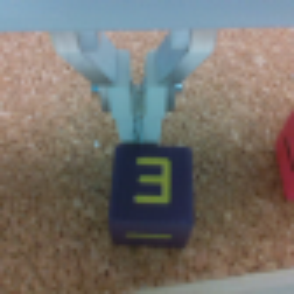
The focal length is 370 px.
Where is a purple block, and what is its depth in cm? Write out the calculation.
Location: (152, 204)
Opposite edges: (113, 196), (190, 196)
Size in the image = 190 - 113 = 77 px
Real size ≈ 3.1 cm
Depth = focal length * real size / size in the image = 370 * 3.1 / 77 = 14.9 cm
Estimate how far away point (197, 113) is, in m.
0.212
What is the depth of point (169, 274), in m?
0.167
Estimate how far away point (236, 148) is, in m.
0.200
